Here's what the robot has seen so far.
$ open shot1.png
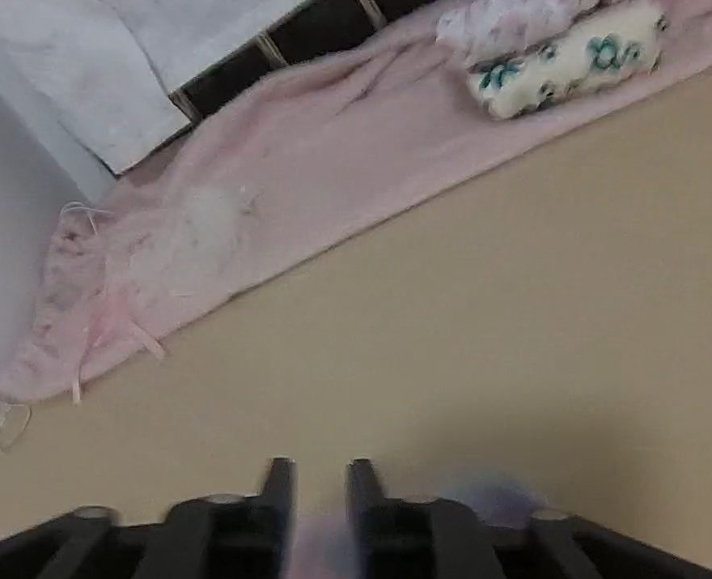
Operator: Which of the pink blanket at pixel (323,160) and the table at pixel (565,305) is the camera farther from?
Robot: The pink blanket
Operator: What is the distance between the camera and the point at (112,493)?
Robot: Roughly 43.4cm
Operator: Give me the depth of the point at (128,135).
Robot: Roughly 68.0cm
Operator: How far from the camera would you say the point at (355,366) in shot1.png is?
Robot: Roughly 39.6cm
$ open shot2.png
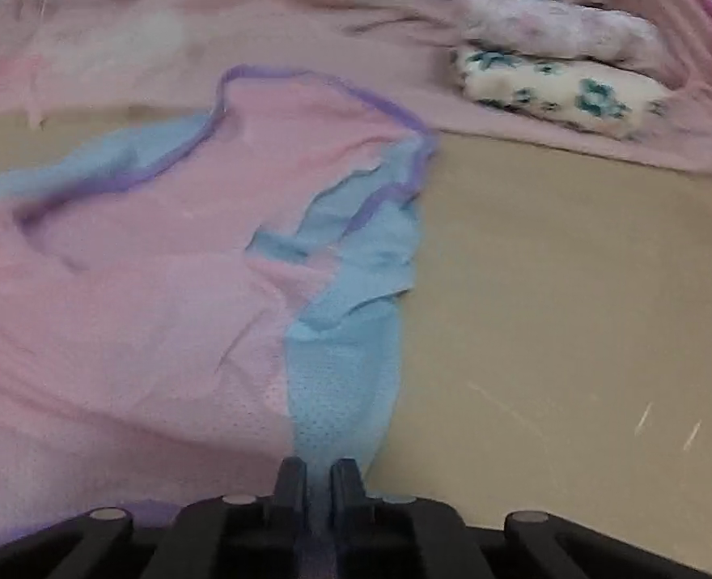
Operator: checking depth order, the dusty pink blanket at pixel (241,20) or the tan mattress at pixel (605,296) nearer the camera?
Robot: The tan mattress
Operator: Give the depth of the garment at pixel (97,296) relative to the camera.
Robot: Roughly 21.6cm
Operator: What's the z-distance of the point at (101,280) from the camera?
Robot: Roughly 22.6cm
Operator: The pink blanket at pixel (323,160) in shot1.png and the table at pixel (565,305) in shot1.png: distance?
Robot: Roughly 36.4cm
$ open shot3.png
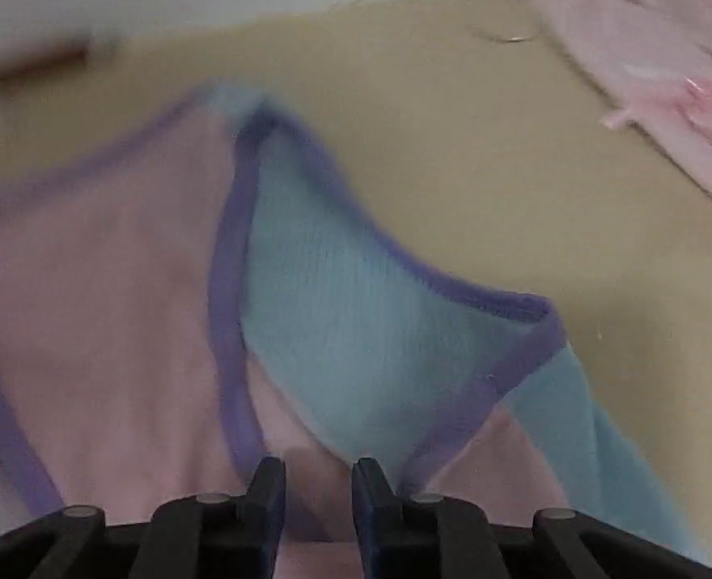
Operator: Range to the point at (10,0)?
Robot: Roughly 24.7cm
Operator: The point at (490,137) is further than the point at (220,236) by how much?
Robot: Roughly 6.7cm
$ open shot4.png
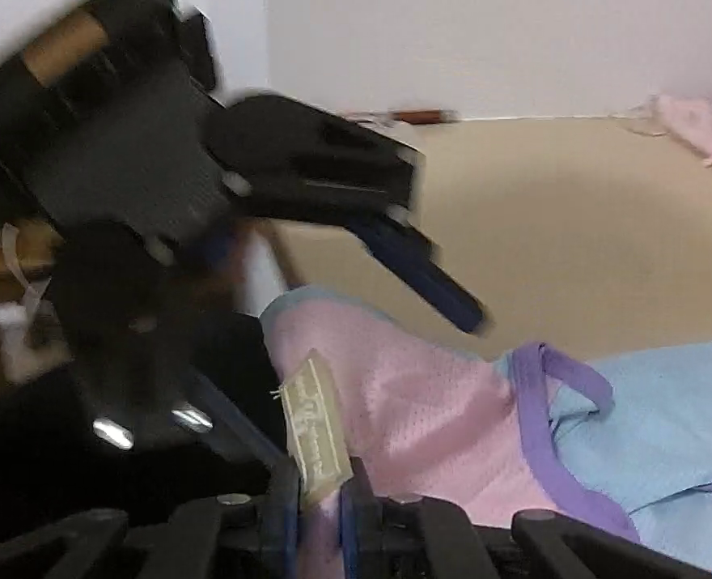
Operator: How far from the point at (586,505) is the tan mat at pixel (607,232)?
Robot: Roughly 25.5cm
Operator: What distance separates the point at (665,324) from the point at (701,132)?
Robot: Roughly 42.4cm
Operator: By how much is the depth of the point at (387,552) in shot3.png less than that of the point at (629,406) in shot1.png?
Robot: 17.0cm
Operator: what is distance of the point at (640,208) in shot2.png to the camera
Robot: Roughly 36.3cm
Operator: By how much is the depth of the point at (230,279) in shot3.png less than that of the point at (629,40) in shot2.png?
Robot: 18.4cm
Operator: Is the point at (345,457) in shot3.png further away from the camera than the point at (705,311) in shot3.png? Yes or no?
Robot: No
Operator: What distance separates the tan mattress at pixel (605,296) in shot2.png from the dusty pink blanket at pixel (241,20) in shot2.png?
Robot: Roughly 46.4cm
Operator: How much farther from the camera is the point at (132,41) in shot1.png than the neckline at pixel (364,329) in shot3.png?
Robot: 41.9cm
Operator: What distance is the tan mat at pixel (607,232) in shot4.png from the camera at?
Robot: Roughly 41.8cm
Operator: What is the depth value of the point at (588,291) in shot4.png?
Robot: Roughly 35.2cm
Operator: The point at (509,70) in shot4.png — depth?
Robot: Roughly 61.6cm
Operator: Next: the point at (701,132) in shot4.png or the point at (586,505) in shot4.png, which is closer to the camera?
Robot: The point at (586,505) in shot4.png
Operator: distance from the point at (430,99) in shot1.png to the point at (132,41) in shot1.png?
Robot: Roughly 34.6cm
